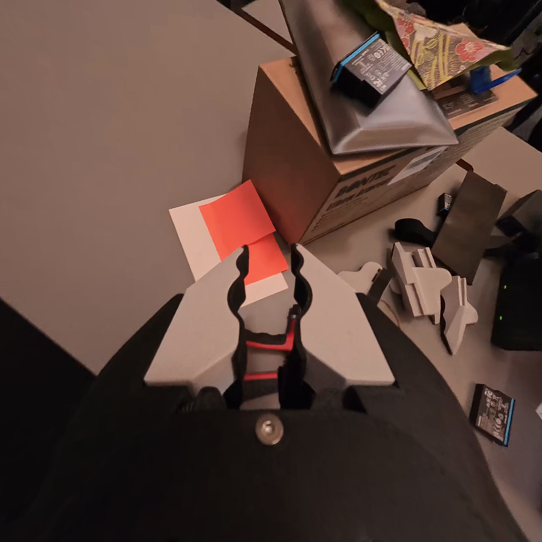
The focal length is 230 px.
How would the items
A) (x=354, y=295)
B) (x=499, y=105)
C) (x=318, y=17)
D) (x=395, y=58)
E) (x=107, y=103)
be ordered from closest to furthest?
(x=354, y=295) → (x=395, y=58) → (x=318, y=17) → (x=499, y=105) → (x=107, y=103)

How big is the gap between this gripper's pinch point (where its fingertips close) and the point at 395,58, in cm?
18.0

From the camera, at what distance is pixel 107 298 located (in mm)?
251

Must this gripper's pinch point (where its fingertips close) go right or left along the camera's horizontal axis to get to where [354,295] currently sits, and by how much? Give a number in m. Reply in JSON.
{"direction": "right", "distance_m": 0.034}

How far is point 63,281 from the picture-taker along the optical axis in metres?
0.249

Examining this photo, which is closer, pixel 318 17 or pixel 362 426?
pixel 362 426

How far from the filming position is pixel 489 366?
0.986 ft

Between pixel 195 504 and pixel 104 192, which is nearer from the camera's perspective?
pixel 195 504

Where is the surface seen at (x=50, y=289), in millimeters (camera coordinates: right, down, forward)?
(-237, 20, 244)

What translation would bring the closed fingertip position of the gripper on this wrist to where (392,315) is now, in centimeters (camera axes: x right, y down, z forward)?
(16.0, 7.4, 14.9)

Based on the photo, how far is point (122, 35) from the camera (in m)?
0.372

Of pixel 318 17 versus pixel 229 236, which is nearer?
pixel 318 17

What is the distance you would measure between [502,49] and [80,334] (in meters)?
0.472

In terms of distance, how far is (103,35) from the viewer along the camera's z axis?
36.4 centimetres

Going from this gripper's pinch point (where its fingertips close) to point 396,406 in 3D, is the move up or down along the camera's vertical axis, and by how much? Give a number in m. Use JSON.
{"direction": "down", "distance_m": 0.049}

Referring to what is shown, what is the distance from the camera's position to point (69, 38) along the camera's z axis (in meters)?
0.351

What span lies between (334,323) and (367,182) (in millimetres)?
180

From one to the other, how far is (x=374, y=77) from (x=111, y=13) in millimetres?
500

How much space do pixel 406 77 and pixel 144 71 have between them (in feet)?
1.265

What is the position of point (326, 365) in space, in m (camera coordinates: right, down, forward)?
(0.016, 0.027, 0.066)

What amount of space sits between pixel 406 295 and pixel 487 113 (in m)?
0.202

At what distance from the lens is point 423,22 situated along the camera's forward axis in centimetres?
19.3

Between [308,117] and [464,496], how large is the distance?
215 mm

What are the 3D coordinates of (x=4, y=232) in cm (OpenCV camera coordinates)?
(-29.7, -4.3, 25.3)

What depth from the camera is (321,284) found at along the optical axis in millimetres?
99

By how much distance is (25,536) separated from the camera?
0.039 m

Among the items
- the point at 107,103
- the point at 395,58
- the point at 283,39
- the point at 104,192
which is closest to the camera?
the point at 395,58
